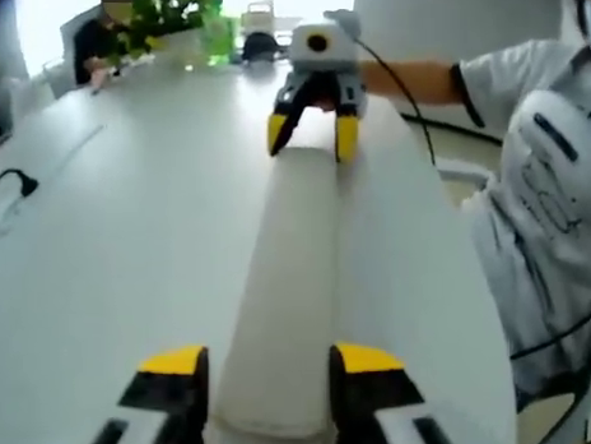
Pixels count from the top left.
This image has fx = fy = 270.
What is the distance between the camera and the spot at <266, 407> (cm)? 10.3
For this image, determine the depth of the spot at <145, 54>. In cm, please. 67.8
Where along the depth axis is the spot at <497, 183>, counting from the camera (cm)? 30.9
Need the camera-distance difference: the spot at <66, 83> minus the spot at <357, 411>. In cm, please. 103.9
how far away is the spot at <420, 221> from the camera in this shot
In cm, please. 24.2
distance from camera to the spot at <220, 116> (cm)? 39.4
Using depth, how far is the spot at <497, 183> from the spot at <357, 411> (cm)? 38.8
